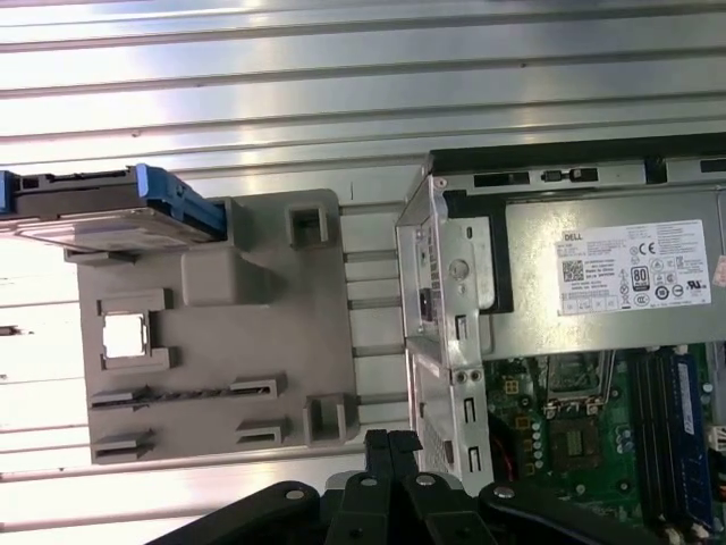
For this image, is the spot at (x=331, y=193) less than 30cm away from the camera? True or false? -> False
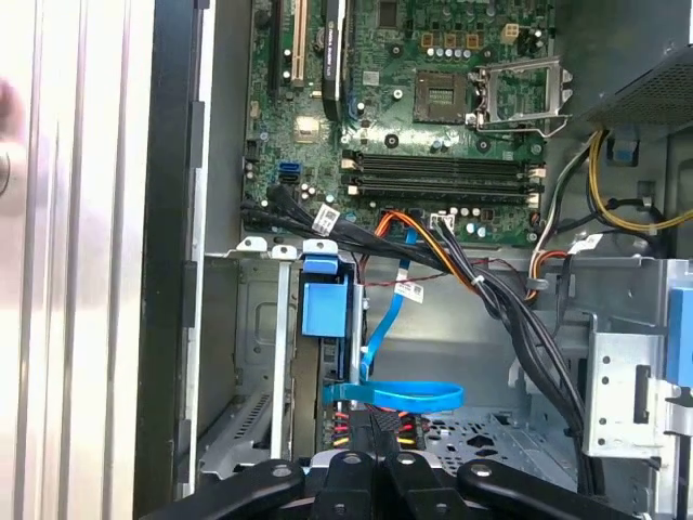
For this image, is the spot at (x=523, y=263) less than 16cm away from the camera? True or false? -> False
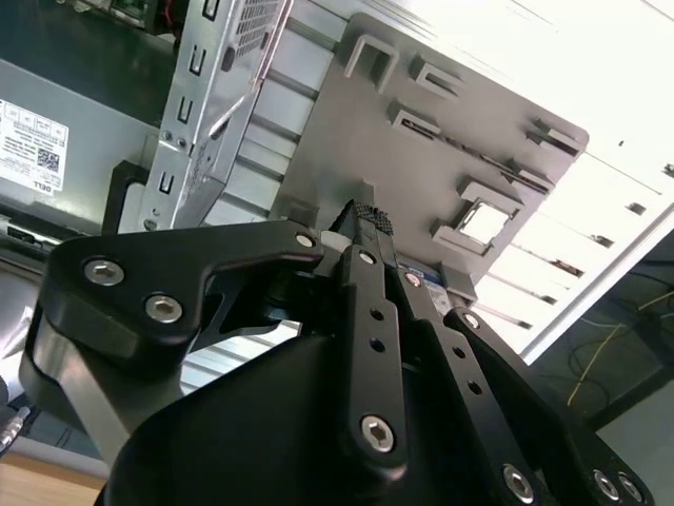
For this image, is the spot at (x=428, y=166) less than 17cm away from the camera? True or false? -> False
